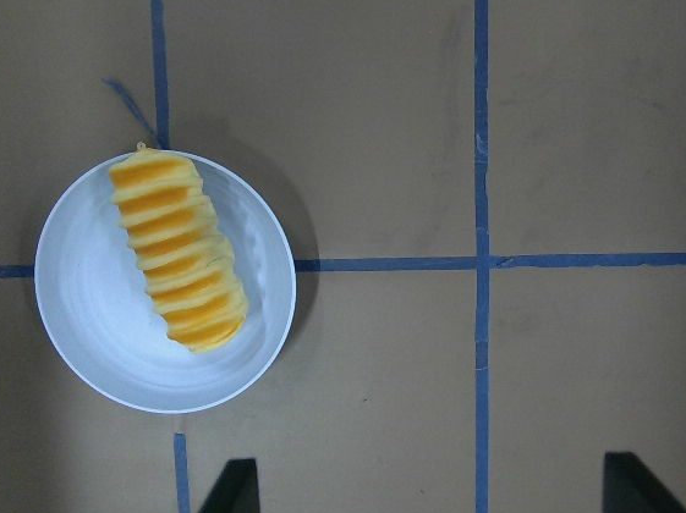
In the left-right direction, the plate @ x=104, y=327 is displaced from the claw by 23.7 centimetres to the left.
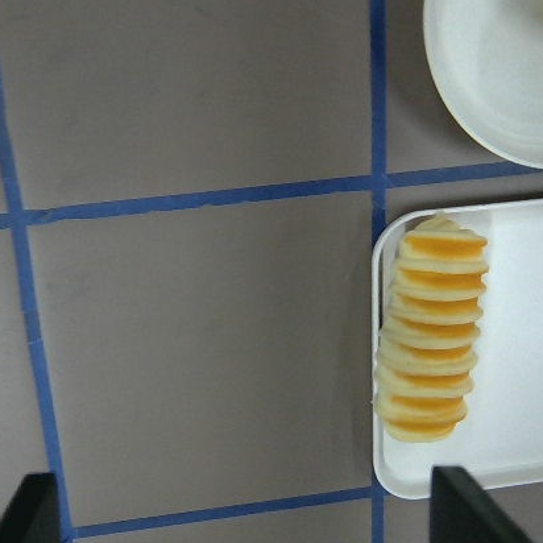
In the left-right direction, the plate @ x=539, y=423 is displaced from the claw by 24.9 centimetres to the right.
